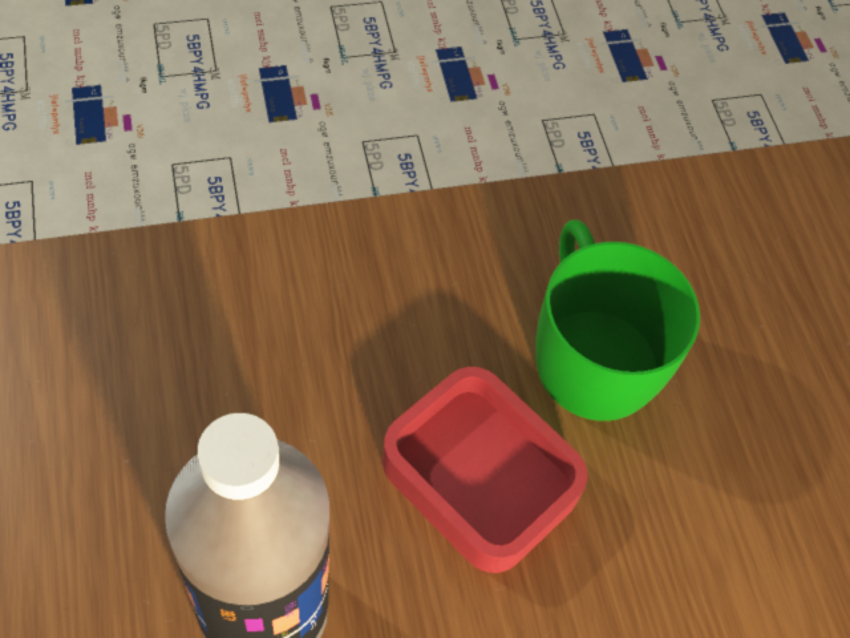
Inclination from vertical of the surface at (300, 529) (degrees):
27
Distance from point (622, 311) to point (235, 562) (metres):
0.34
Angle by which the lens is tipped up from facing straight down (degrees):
31
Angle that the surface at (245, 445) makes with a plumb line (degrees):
90
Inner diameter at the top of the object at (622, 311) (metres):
0.08
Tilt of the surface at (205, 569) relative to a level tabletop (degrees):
63
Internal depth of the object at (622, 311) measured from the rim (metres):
0.07
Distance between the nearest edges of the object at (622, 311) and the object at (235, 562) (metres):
0.17
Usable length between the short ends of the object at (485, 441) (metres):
0.09
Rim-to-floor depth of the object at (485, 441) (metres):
0.02
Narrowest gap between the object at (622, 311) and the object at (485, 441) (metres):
0.02
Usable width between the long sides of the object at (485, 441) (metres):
0.07
